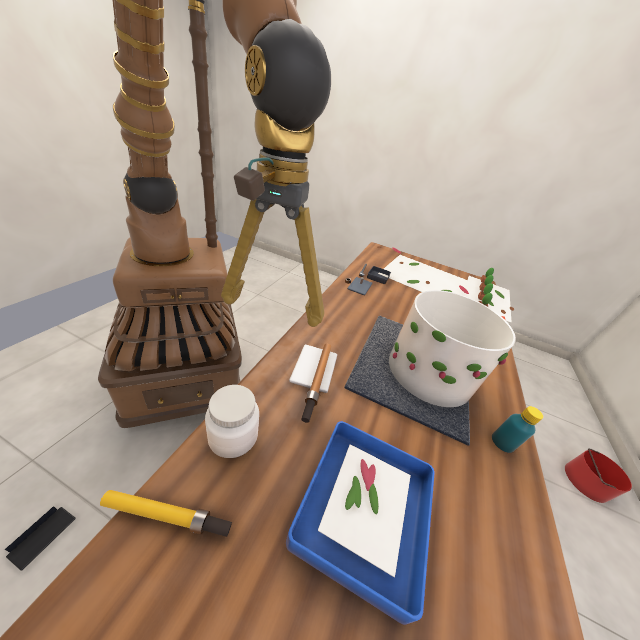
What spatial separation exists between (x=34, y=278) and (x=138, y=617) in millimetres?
2191

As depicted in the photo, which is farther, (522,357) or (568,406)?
(522,357)

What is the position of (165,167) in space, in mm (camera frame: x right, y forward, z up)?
(-474, 835, 468)

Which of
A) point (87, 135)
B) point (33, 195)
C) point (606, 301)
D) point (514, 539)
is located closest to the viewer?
point (514, 539)

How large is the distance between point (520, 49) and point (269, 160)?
85.08 inches

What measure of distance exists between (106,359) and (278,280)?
1560 mm

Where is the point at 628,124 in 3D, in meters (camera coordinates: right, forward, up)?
(1.717, 1.514, 1.088)

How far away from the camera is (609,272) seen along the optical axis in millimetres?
1864

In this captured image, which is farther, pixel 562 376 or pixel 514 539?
pixel 562 376

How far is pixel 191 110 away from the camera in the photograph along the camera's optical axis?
2.230m

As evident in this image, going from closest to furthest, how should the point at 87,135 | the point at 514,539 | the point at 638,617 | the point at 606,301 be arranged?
the point at 514,539 < the point at 638,617 < the point at 87,135 < the point at 606,301

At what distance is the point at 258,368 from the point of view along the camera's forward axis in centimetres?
62.7

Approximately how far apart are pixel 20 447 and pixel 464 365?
1.603m

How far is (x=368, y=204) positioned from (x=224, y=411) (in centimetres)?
223.0

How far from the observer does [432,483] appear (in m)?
0.441

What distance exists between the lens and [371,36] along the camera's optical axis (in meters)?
1.758

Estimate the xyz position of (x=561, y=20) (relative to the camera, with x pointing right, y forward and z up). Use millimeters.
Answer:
(1272, 1433, 1577)

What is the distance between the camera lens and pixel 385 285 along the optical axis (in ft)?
3.515

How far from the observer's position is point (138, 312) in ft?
3.283

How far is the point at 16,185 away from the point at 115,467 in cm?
161.4

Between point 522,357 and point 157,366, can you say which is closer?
point 157,366

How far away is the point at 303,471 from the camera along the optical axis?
1.525 ft

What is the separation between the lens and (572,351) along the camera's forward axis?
7.231 feet
